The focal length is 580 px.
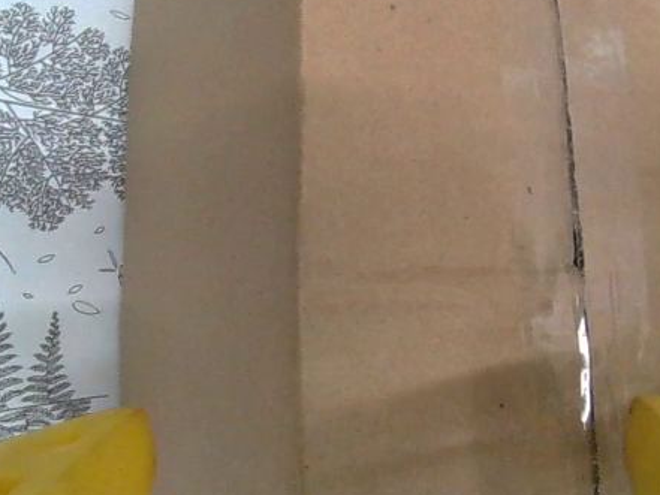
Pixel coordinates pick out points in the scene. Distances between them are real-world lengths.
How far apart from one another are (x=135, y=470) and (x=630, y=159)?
128mm

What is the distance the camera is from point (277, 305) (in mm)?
101

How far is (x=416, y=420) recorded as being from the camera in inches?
3.98

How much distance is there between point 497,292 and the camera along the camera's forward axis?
113 mm

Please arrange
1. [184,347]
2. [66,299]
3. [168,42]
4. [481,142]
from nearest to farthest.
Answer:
1. [481,142]
2. [184,347]
3. [168,42]
4. [66,299]

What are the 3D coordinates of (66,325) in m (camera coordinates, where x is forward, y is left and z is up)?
(0.231, 0.100, -0.029)

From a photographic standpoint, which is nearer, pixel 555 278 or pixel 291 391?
pixel 291 391

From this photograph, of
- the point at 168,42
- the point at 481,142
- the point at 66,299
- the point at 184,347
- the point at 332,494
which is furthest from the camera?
the point at 66,299

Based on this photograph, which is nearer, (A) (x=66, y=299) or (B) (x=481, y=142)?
(B) (x=481, y=142)

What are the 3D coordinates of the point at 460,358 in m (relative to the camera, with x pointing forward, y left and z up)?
(0.107, -0.024, -0.020)

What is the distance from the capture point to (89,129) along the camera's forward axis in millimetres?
241

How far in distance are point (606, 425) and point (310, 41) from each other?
0.101 m

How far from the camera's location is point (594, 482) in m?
0.120

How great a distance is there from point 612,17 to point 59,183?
0.204 metres

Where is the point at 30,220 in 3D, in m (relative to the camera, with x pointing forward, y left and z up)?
(0.228, 0.113, 0.010)

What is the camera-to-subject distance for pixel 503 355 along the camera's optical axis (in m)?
0.112

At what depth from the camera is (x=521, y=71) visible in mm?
123

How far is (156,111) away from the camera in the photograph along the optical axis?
196mm

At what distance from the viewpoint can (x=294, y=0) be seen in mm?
101

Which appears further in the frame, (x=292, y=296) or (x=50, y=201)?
(x=50, y=201)

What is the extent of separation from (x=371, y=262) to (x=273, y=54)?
43 mm

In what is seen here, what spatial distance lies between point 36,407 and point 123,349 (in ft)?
0.118

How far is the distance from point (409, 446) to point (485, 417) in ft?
0.058
